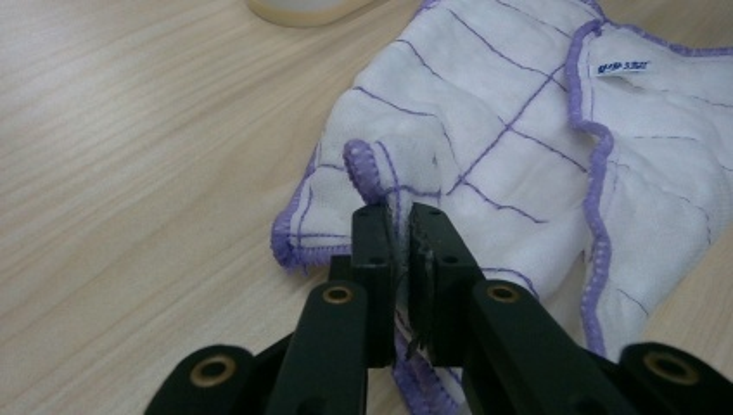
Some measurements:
Depth-wise, which is further back, the point at (552,286) or the point at (516,19)?
The point at (516,19).
Say whether the point at (493,75) is located less than 9cm from the camera that shot this. Reply YES or NO.
NO.
Say the depth of the point at (652,230).
13.4cm.
